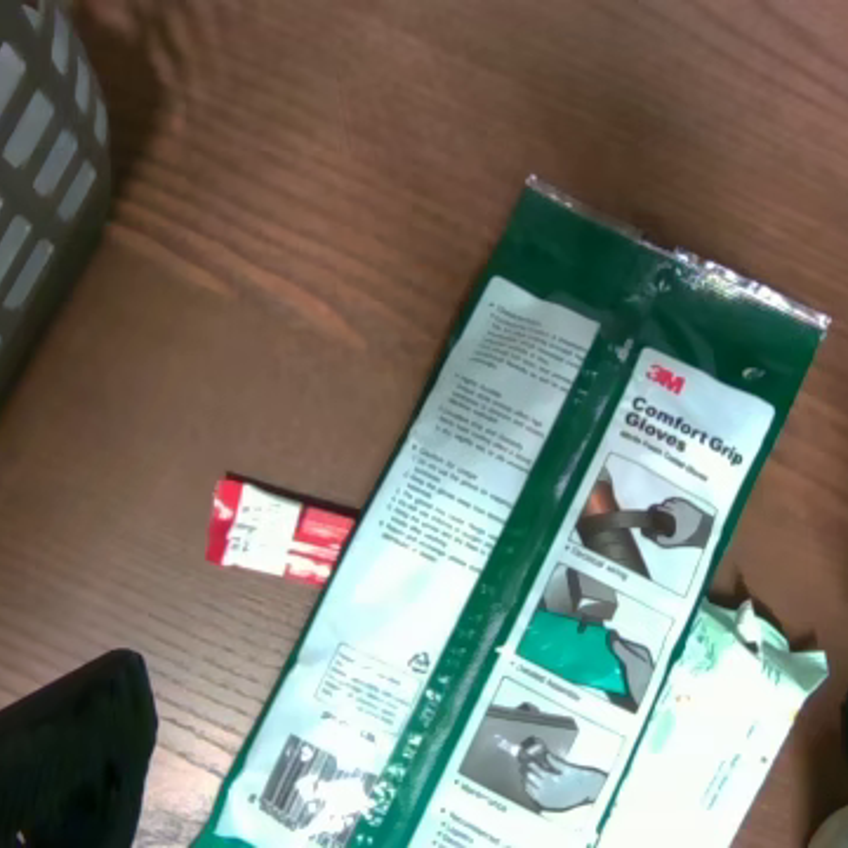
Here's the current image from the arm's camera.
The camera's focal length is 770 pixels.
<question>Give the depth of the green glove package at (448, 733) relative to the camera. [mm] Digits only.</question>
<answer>283</answer>
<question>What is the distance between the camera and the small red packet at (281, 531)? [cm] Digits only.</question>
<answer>30.4</answer>
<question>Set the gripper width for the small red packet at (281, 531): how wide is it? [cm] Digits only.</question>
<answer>3.2</answer>
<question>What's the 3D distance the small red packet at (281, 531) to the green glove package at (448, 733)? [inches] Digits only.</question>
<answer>4.0</answer>
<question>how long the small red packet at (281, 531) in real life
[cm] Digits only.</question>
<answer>5.3</answer>
